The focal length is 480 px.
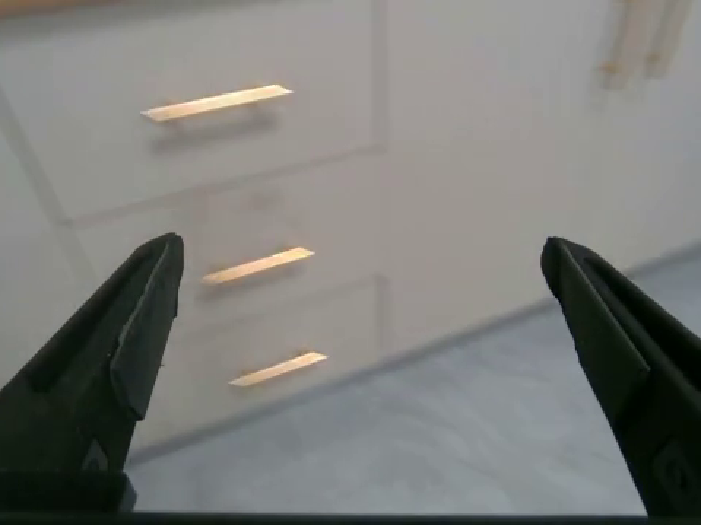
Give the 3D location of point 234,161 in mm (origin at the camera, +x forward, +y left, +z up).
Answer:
(594, 147, 128)

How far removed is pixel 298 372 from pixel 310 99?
51.4cm

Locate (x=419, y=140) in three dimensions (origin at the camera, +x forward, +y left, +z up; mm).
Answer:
(695, -99, 177)

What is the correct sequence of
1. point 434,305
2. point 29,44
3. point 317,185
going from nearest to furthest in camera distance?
1. point 29,44
2. point 317,185
3. point 434,305

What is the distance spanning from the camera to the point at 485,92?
2.278 ft

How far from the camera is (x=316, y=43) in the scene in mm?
550

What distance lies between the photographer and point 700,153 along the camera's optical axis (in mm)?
997

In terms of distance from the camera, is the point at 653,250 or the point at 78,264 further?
the point at 653,250

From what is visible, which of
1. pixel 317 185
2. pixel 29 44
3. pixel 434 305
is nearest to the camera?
pixel 29 44

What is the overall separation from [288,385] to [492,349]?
0.443m

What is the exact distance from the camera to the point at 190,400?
0.808 meters

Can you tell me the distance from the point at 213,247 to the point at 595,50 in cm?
63.7

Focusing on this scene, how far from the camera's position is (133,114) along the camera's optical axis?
51.2 centimetres

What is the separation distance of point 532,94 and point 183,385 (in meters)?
0.723

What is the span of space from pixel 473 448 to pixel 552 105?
59.5 centimetres

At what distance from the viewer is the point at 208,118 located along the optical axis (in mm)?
549

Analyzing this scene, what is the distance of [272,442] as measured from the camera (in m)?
0.895

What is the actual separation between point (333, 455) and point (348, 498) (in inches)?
3.21

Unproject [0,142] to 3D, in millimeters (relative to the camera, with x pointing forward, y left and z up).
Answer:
(473, 361, 124)

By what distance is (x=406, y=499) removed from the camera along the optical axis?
0.795 metres

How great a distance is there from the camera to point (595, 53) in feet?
2.401

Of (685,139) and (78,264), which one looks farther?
(685,139)

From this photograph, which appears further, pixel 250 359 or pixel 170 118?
pixel 250 359
